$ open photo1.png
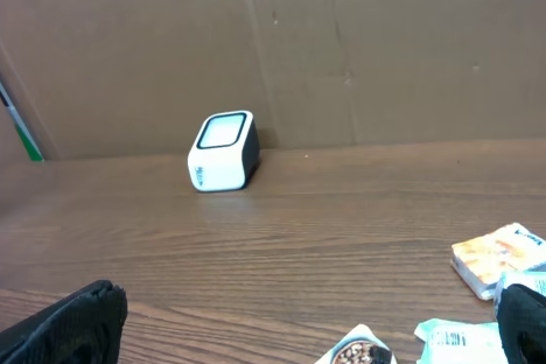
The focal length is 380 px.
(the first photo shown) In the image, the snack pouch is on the right.
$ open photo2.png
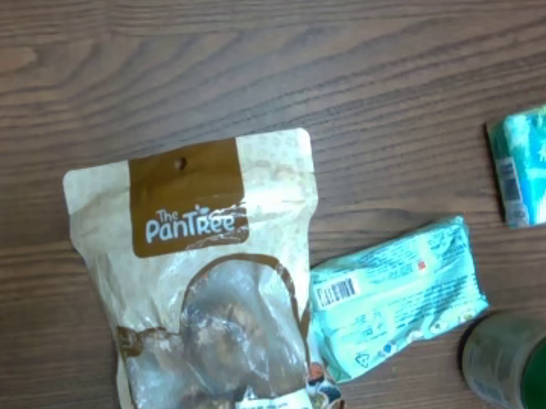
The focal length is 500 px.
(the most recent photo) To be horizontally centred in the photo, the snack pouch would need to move right.
